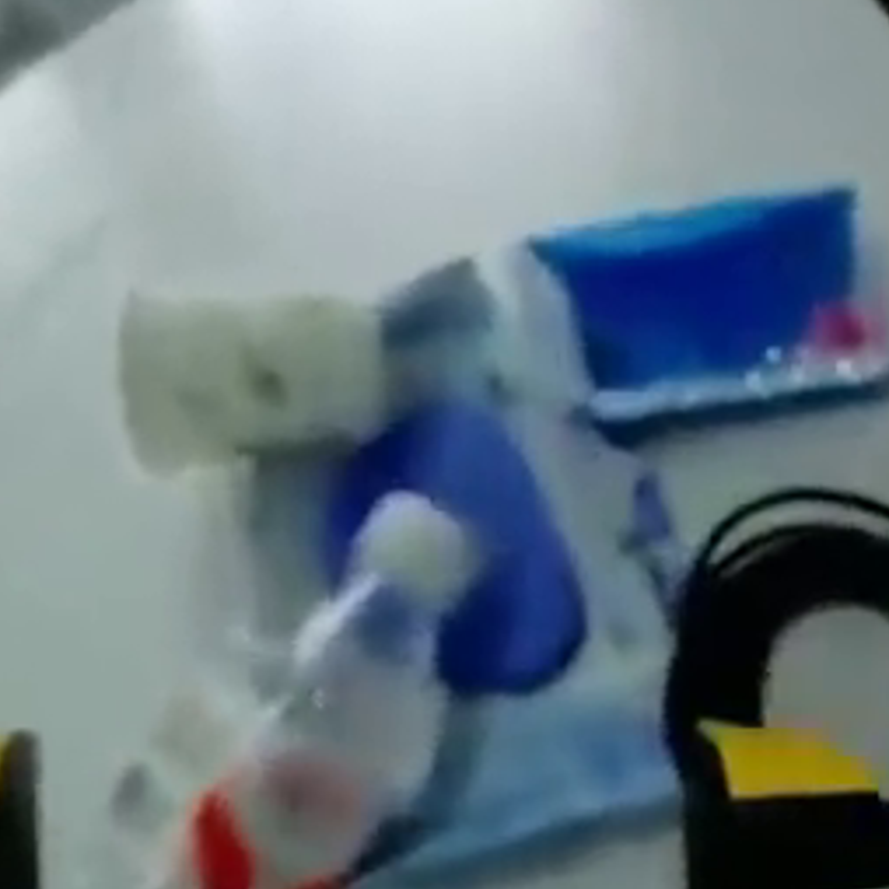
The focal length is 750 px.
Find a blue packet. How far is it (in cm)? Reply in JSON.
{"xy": [722, 302], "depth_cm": 24.4}
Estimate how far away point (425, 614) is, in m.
0.201
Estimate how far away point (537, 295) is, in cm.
25.5
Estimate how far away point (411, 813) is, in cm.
17.7
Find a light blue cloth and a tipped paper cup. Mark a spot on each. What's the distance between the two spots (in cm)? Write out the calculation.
Light blue cloth: pixel (558, 782), depth ~ 17.1 cm
Tipped paper cup: pixel (243, 372), depth ~ 23.2 cm
Offset in the image plane ~ 13.9 cm
Depth offset = 23.2 - 17.1 = 6.1 cm
Distance = sqrt(offset in the image plane**2 + depth offset**2) = sqrt(13.9**2 + 6.1**2) = 15.2 cm
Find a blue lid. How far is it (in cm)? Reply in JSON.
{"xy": [467, 547], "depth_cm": 20.3}
